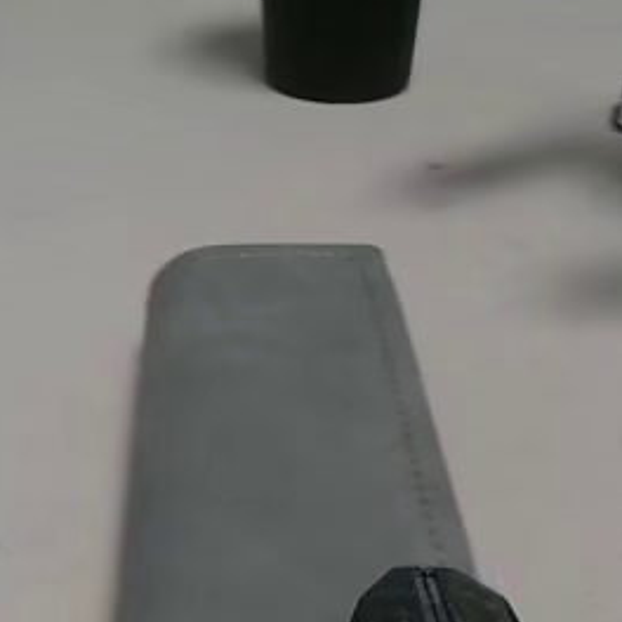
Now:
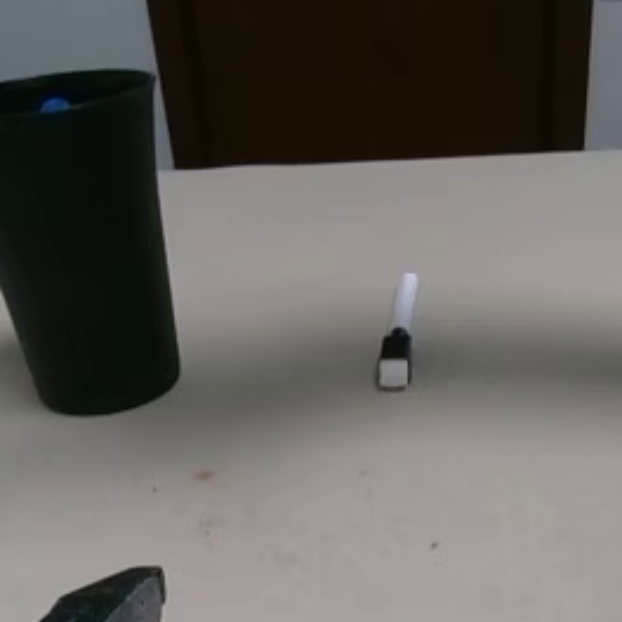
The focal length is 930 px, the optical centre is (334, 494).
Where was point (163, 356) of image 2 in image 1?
[401, 55]
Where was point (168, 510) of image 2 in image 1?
[399, 189]
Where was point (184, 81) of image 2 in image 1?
out of view
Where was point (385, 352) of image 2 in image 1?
out of view
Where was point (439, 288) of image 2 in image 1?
out of view
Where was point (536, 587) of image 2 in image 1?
out of view
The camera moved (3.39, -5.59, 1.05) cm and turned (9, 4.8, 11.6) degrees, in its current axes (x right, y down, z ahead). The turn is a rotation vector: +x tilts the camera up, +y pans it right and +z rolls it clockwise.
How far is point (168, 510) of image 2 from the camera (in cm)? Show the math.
In image 1: (399, 189)
Lens distortion: small
Without the rotation = (399, 189) rotated by (-9, -4.8, -11.6) degrees = (275, 344)
Shift in y = 344 - 510 = -166 px
Pixels from centre = 344 - 494 = -150 px
Depth = (focal length × move down - pixels from centre × move ahead) / shift = (930 × (-5.59) - (-150) × 1.05) / (-166) = (-5198.7 - (-157.5)) / (-166) = -5041.2 / (-166) = 30.4 cm
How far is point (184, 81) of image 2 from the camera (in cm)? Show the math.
In image 1: out of view, so can't triangulate
Depth by eye ≈ 185.1 cm
